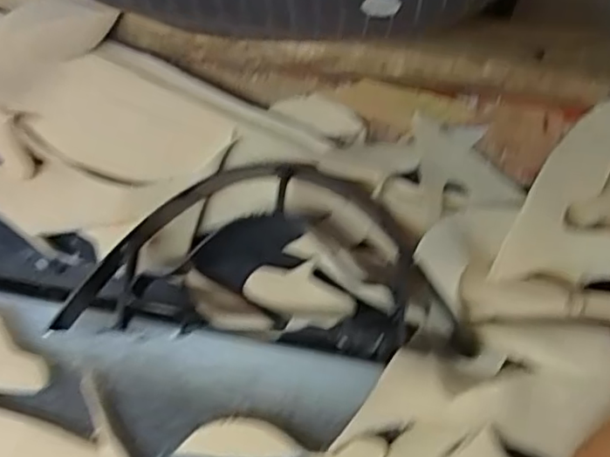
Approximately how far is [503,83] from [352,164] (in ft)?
0.366

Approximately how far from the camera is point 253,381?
1.366 feet

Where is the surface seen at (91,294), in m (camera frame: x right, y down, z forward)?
(-0.142, 0.044, 0.410)

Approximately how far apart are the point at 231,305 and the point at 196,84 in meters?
0.156

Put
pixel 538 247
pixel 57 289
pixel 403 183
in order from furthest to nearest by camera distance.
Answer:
pixel 57 289 > pixel 403 183 > pixel 538 247

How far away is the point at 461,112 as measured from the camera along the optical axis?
430mm

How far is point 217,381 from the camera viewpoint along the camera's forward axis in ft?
1.360

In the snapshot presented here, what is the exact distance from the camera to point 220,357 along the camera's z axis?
0.424 metres

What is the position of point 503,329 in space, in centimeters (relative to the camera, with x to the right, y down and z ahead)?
(12.5, 6.3, 38.2)

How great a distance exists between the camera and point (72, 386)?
16.27 inches

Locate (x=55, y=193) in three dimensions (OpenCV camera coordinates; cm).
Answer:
(-18.0, -2.6, 44.7)

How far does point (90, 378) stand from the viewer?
1.317 ft

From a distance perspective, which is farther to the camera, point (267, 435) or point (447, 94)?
point (447, 94)

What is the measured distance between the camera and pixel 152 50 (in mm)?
437

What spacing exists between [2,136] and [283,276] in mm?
222

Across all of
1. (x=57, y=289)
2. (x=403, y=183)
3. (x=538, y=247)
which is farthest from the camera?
(x=57, y=289)

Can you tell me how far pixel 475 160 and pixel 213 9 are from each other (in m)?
0.216

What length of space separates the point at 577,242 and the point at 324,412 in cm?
19.2

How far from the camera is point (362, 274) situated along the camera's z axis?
0.422 meters

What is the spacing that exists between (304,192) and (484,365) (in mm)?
167

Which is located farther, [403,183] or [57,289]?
[57,289]

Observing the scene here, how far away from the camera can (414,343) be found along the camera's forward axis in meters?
0.413

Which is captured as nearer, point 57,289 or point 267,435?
point 267,435
